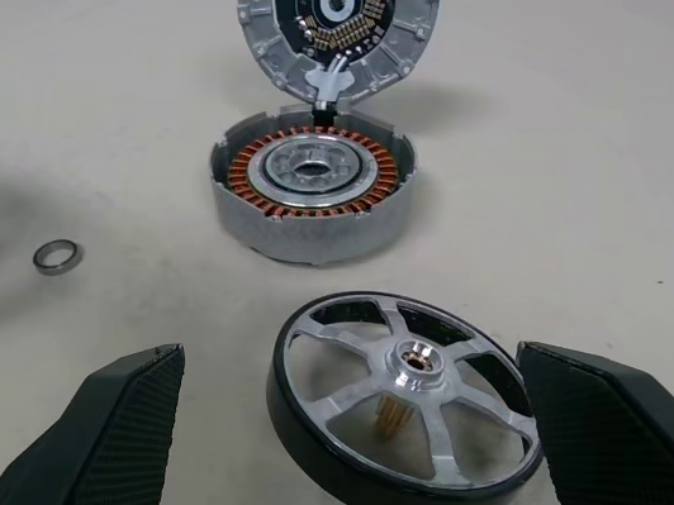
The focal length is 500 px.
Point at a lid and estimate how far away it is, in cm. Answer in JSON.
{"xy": [331, 51], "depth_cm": 24.5}
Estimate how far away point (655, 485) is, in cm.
6.4
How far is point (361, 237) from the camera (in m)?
0.209
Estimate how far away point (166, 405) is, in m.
0.092
